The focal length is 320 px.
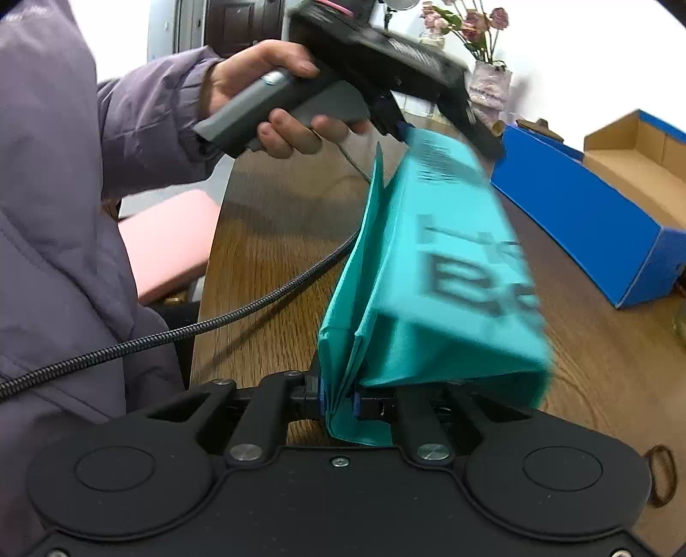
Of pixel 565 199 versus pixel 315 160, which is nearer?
pixel 565 199

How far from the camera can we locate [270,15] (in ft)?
9.753

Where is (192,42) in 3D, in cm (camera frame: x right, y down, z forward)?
(-190.1, -312.3, 293.9)

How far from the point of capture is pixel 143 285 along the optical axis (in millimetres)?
541

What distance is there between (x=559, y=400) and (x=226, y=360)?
215 millimetres

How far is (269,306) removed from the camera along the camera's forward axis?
208 millimetres

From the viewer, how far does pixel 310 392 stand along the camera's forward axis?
95 mm

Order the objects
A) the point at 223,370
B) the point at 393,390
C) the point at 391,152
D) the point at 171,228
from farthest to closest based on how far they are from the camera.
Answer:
the point at 171,228 → the point at 391,152 → the point at 223,370 → the point at 393,390

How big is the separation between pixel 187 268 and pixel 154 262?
85 millimetres

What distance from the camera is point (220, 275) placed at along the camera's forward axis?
0.745 feet

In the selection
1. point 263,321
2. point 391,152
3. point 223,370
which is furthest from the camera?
point 391,152

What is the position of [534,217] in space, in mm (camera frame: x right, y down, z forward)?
(277, -91, 383)

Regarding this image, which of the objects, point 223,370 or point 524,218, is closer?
point 223,370

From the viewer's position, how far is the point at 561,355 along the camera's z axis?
195 mm

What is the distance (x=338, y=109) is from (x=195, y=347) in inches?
7.62

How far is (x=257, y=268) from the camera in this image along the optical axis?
0.782ft

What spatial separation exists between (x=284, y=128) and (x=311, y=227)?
102 millimetres

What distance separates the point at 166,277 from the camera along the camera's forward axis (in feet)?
1.851

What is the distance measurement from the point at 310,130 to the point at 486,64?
919 mm

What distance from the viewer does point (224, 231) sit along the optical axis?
27.5 centimetres

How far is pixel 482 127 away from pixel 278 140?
0.483 feet

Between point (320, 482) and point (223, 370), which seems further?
point (223, 370)

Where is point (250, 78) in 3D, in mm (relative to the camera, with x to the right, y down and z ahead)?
(-71, -166, 214)
